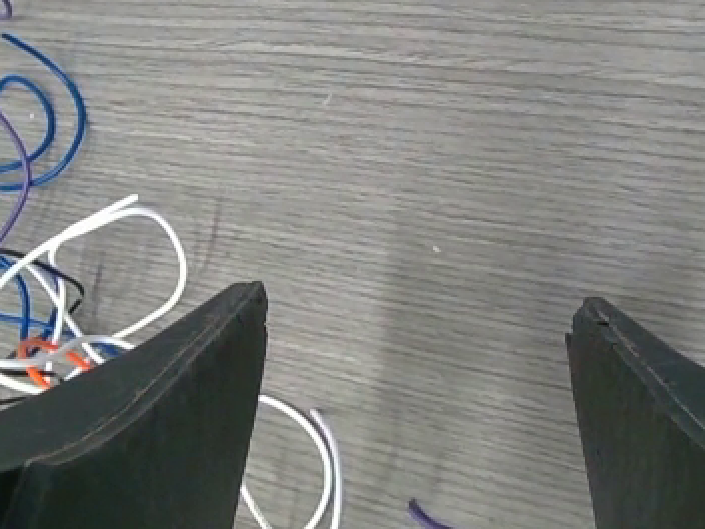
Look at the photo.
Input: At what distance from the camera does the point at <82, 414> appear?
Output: 9.1 cm
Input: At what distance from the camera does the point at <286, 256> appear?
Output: 22.2 cm
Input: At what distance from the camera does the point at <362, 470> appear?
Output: 21.1 cm
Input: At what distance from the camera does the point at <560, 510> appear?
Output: 18.9 cm
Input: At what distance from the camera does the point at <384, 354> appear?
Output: 20.9 cm
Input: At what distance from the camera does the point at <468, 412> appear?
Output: 20.0 cm
